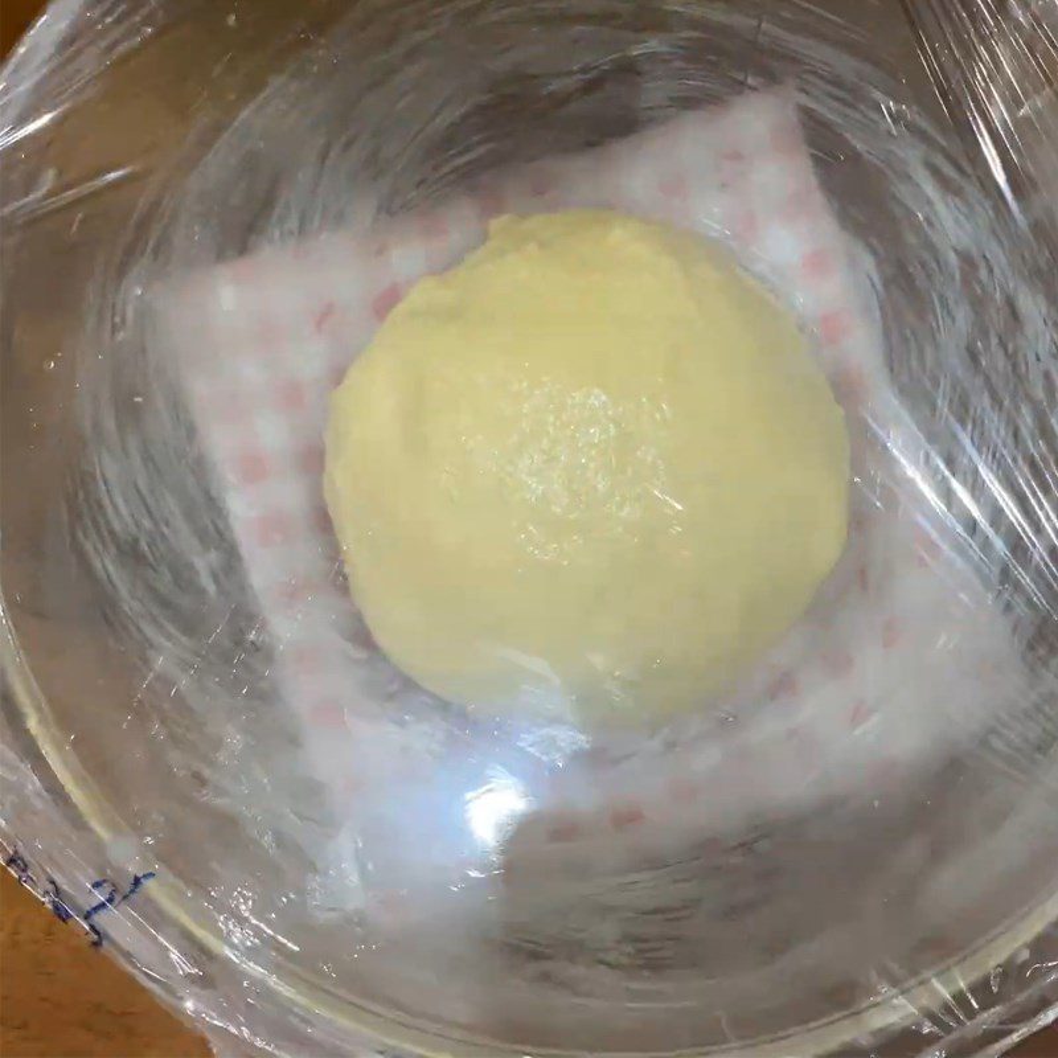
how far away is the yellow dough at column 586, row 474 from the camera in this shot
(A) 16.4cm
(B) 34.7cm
B
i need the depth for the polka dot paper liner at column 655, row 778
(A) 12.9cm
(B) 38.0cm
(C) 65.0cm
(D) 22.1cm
B
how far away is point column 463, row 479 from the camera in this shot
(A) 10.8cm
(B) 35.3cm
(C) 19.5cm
B
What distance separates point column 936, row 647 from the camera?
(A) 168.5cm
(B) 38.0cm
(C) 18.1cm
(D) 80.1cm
B
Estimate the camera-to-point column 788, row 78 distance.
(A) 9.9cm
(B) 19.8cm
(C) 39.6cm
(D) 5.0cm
C
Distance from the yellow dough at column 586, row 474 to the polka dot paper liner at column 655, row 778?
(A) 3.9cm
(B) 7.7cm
B
